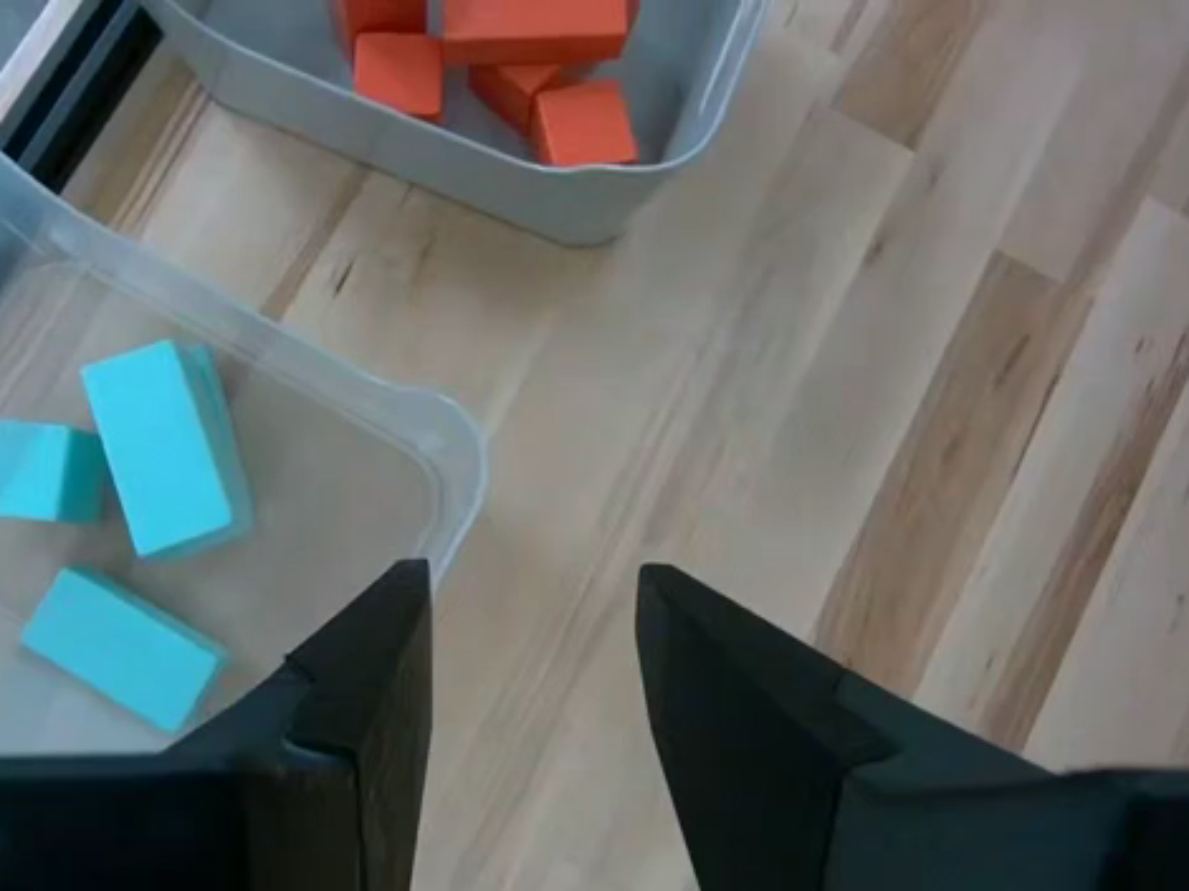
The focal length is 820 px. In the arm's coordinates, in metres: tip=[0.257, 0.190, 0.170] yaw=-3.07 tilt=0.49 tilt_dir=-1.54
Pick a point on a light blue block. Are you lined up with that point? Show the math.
Light blue block: at (104, 634)
Going straight down, the gripper lands at: (503, 592)
Error right in the image ≈ -0.130 m
Error up in the image ≈ -0.014 m
Image right, in the arm's axes = (cos(yaw), sin(yaw)) = (cos(-3.07), sin(-3.07)) = (-0.997, -0.072)
Image up, in the arm's axes = (-sin(yaw), cos(yaw)) = (0.072, -0.997)
Move = error right × image right + error up × image up = -0.130 × (-0.997, -0.072) + (-0.014) × (0.072, -0.997) = (0.129, 0.023) m
Target = tip + move = (0.257, 0.190) + (0.129, 0.023) = (0.386, 0.213) m
Distance to move = √(0.129² + 0.023²) = 0.131 m
Lined up (within 0.02 m)? 0.131 ≥ 0.02, so no
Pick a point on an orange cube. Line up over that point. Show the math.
Orange cube: at (583, 135)
Going straight down, the gripper lands at: (503, 592)
Error right in the image ≈ 0.027 m
Error up in the image ≈ 0.152 m
Image right, in the arm's axes = (cos(yaw), sin(yaw)) = (cos(-3.07), sin(-3.07)) = (-0.997, -0.072)
Image up, in the arm's axes = (-sin(yaw), cos(yaw)) = (0.072, -0.997)
Move = error right × image right + error up × image up = 0.027 × (-0.997, -0.072) + 0.152 × (0.072, -0.997) = (-0.016, -0.153) m
Target = tip + move = (0.257, 0.190) + (-0.016, -0.153) = (0.241, 0.037) m
Distance to move = √((-0.016)² + (-0.153)²) = 0.154 m
Lined up already (within 0.02 m)? 0.154 ≥ 0.02, so no
